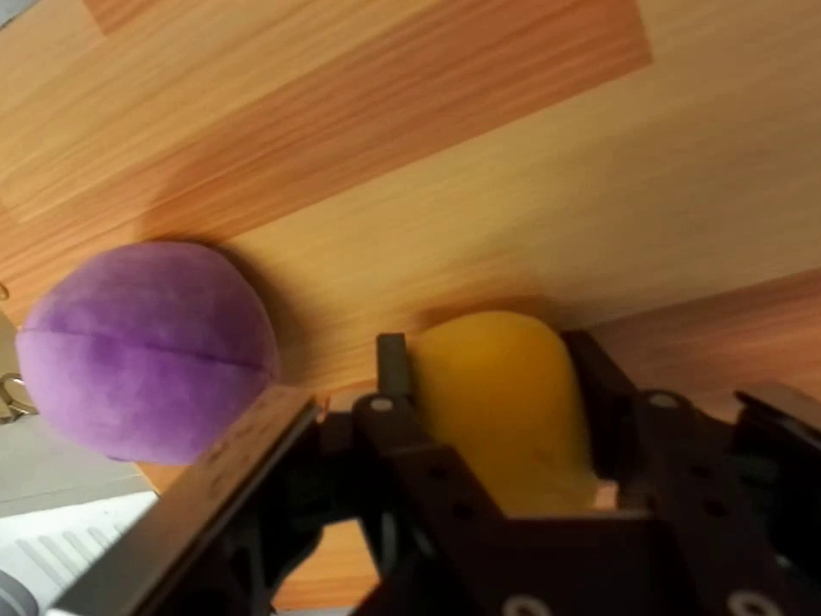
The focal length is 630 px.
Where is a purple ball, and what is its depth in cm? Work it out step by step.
Pixel: (144, 338)
Opposite edges: (64, 434), (232, 266)
Apparent size = √((232 − 64)² + (434 − 266)²) = 238 px
Real size ≈ 6.1 cm
Distance from the camera = focal length × real size / apparent size = 630 × 6.1 / 238 = 16.1 cm
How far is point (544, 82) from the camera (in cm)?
14.3
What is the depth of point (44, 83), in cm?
17.5
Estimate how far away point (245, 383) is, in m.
0.167
